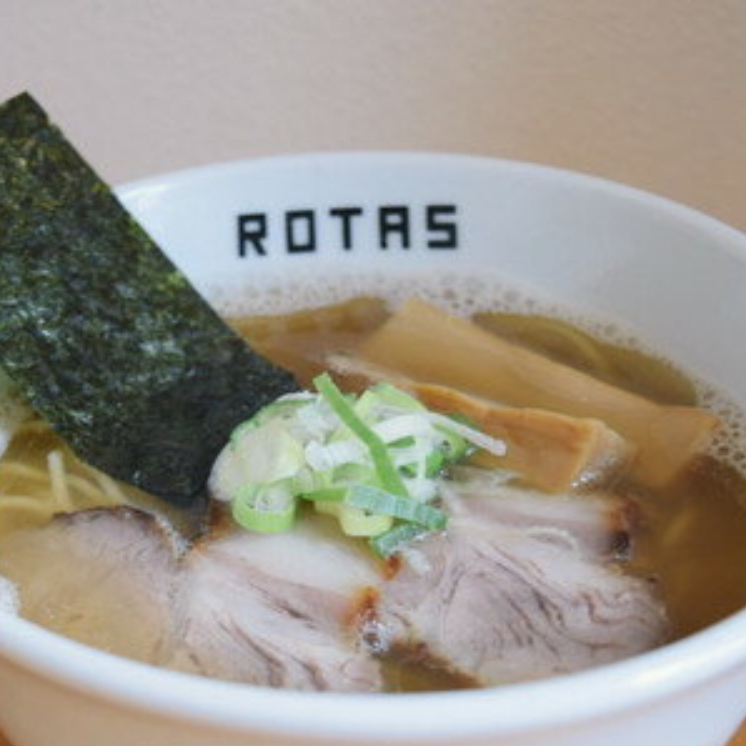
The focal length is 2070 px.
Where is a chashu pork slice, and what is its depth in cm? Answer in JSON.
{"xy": [199, 599], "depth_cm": 37.0}
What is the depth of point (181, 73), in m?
0.561
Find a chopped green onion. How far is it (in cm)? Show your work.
Location: (361, 434)
Edges: (319, 376), (404, 491)
Span in the image = sqrt((404 - 319)**2 + (491 - 376)**2) = 143 px
True span ~ 2.7 cm
Distance from the camera = focal length * true span / span in the image = 2070 * 2.7 / 143 = 39.1 cm
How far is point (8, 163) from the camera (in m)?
0.432
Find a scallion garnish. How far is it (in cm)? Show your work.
Location: (346, 464)
Edges: (214, 471), (499, 449)
Span in the image = sqrt((499 - 214)**2 + (471 - 449)**2) = 286 px
True span ~ 5.4 cm
Distance from the camera = focal length * true span / span in the image = 2070 * 5.4 / 286 = 39.1 cm
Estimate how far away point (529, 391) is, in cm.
43.6
